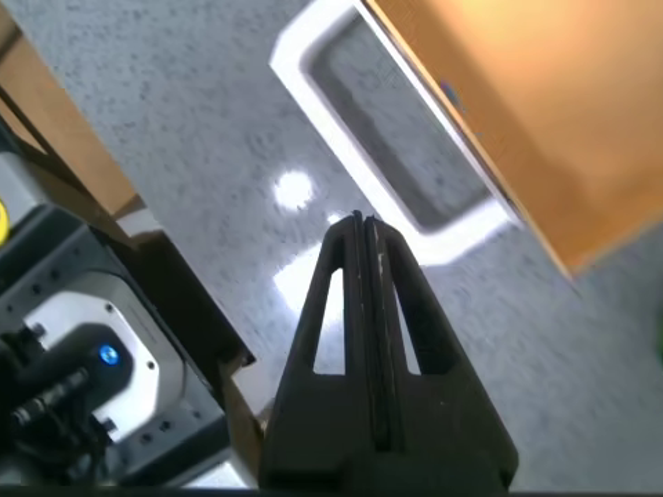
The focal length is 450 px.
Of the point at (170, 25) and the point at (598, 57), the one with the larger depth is the point at (170, 25).
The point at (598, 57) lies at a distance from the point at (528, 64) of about 3cm.
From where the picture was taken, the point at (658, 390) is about 25cm away.
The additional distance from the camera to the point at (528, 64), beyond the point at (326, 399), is 16cm.
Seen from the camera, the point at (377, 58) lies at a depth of 25cm.
